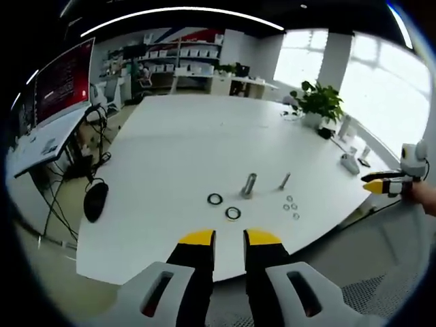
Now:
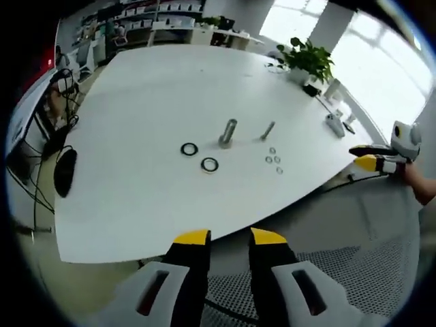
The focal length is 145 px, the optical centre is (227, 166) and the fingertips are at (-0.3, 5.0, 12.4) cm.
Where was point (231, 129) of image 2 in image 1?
[251, 182]
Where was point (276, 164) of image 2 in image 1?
[293, 210]
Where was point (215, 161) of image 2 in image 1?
[237, 210]
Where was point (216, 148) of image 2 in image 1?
[239, 199]
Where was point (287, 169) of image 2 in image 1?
[303, 215]
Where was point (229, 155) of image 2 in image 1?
[250, 205]
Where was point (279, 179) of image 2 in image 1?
[296, 224]
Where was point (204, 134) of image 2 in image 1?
[227, 186]
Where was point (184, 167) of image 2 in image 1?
[211, 215]
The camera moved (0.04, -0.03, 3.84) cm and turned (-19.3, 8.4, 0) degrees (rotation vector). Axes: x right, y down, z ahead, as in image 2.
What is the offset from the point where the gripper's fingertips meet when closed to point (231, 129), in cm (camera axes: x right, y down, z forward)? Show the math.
In image 1: (251, 182)
Lens distortion: small
Without the rotation = (251, 182) rotated by (19.3, -8.4, 0) degrees = (230, 133)
Parallax in y = 133 - 129 = 4 px, too small to triangulate
Depth by eye: about 27.5 cm
Right of the camera = (x - centre x) * depth / focal length = (231 - 227) * 27.5 / 145 = 0.8 cm
Down from the camera = (y - centre y) * depth / focal length = (129 - 166) * 27.5 / 145 = -7.0 cm
From the fingertips = (right, down, depth) - fingertips = (0.8, -7.0, 27.5) - (-0.3, 5.0, 12.4) = (1.1, -12.0, 15.1) cm
Would closing now pinch that exact spot? no
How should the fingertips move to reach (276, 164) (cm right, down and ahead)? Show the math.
In image 1: (293, 210)
Lens distortion: too large to triangulate
Depth by eye: about 33.2 cm
Right of the camera: about 11.7 cm
Down from the camera: about -0.4 cm
From the fingertips = (right, down, depth) - fingertips = (11.7, -0.4, 33.2) - (-0.3, 5.0, 12.4) = (12.0, -5.4, 20.8) cm
Would closing now pinch that exact spot? no
